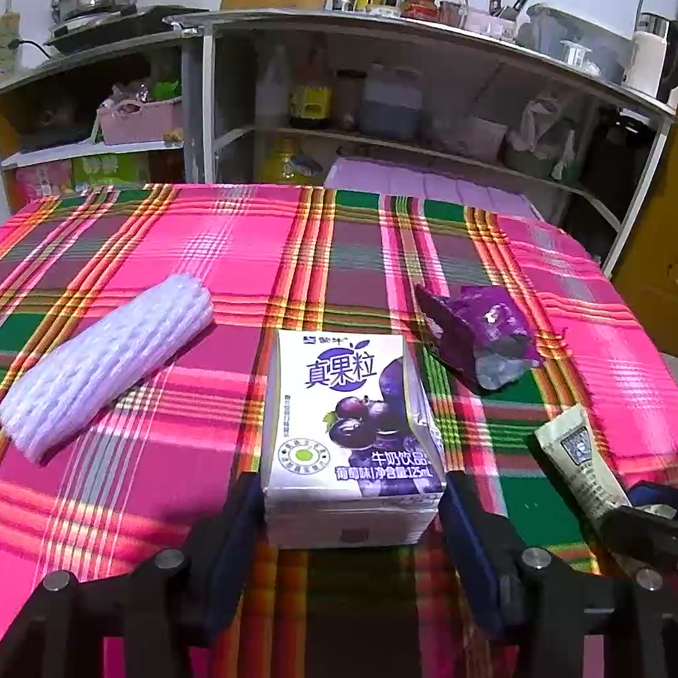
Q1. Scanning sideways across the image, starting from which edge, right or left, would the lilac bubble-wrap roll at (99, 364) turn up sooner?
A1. Left.

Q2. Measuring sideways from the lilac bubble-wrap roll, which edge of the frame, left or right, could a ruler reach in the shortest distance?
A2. Left.

